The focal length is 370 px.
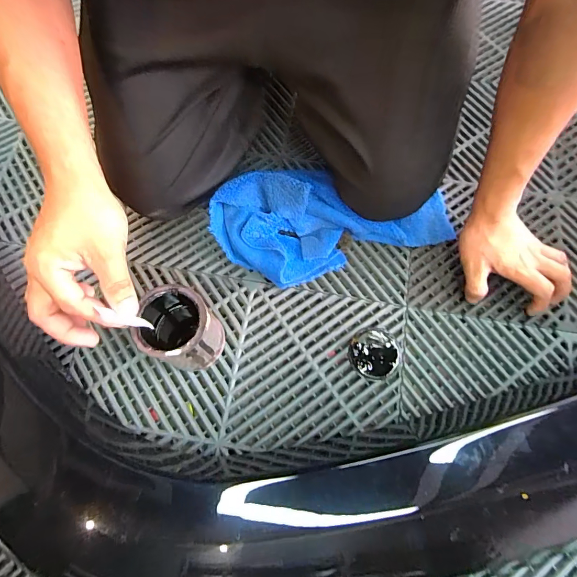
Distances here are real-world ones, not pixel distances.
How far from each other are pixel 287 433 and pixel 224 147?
34.7 centimetres

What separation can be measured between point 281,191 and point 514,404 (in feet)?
1.251

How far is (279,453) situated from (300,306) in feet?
0.577

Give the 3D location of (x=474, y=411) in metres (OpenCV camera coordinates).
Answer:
(0.221, 0.147, 0.445)

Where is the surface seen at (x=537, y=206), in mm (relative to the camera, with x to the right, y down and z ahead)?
(360, -118, 539)

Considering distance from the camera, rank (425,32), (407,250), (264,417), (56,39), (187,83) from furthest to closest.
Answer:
1. (407,250)
2. (264,417)
3. (187,83)
4. (425,32)
5. (56,39)

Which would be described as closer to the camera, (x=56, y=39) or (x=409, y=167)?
(x=56, y=39)

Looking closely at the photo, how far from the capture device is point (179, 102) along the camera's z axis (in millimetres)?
391

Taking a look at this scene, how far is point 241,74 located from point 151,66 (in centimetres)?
9.8

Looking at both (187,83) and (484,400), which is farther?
(484,400)

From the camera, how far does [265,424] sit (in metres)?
0.435

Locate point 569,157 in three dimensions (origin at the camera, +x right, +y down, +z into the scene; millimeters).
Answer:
(422, -196, 561)

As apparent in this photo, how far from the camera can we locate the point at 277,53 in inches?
14.92

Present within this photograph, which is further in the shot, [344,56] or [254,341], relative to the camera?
[254,341]

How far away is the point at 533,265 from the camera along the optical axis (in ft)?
1.435

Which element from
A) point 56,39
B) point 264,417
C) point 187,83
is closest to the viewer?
point 56,39

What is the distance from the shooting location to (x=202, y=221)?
52.2cm

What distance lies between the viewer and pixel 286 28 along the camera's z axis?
0.367 meters

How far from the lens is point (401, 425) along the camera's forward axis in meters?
0.435

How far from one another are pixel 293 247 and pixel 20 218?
386 mm

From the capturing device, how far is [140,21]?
1.151ft

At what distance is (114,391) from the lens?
1.462ft

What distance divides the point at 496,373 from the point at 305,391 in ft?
0.757
